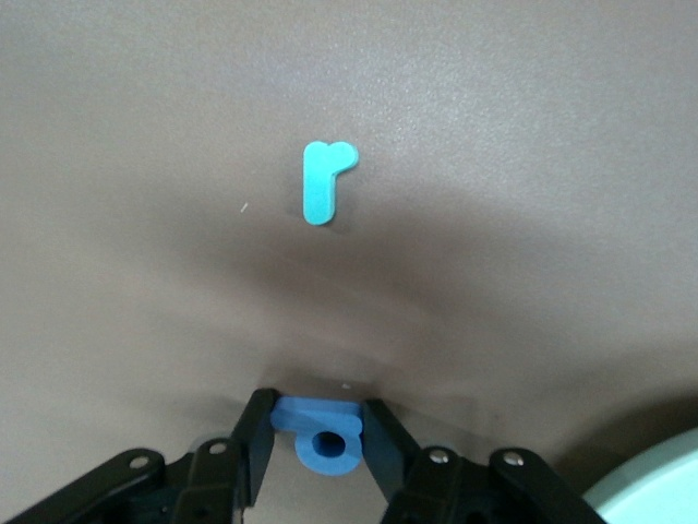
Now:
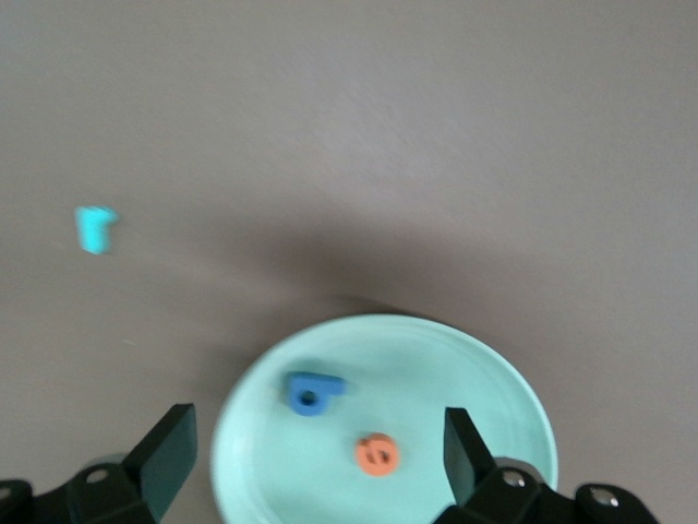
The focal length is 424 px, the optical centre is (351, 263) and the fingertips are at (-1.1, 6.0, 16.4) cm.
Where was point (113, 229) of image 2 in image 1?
[341, 183]
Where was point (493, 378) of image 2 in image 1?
out of view
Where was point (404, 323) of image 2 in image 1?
out of view
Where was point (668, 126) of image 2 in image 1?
out of view
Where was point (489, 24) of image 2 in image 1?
out of view
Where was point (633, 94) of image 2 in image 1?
out of view
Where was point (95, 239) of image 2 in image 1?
[321, 199]
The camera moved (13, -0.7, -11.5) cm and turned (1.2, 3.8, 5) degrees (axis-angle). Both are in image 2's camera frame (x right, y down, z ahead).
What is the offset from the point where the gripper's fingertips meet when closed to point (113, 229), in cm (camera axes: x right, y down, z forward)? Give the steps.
In image 1: (341, 183)
Lens distortion: small
With the camera's turn undone = (341, 183) rotated by (-1.2, -3.8, -5) degrees = (306, 194)
Parallax in x = 306 - 113 = 193 px
Pixels from centre = 306 - 351 = -45 px
Depth = (focal length * move right - pixels from centre * move ahead) / parallax = (424 * 13 - (-45) * (-11.5)) / 193 = (5512 - 517.5) / 193 = 4994.5 / 193 = 25.9 cm
Right of the camera ≈ -14.7 cm
Down from the camera ≈ -2.1 cm
From the fingertips = (right, down, depth) - fingertips = (-14.7, -2.1, 25.9) - (-1.1, 6.0, 16.4) = (-13.6, -8.1, 9.5) cm
Would closing now pinch that exact spot? no
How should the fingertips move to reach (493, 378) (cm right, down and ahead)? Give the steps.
In image 1: out of view, so can't triangulate
Estimated depth ≈ 24.4 cm
Right of the camera = (x - centre x) * depth / focal length = (493 - 351) * 24.4 / 424 = 8.2 cm
Down from the camera = (y - centre y) * depth / focal length = (378 - 263) * 24.4 / 424 = 6.6 cm
From the fingertips = (right, down, depth) - fingertips = (8.2, 6.6, 24.4) - (-1.1, 6.0, 16.4) = (9.3, 0.6, 8.0) cm
Would closing now pinch that exact spot? no
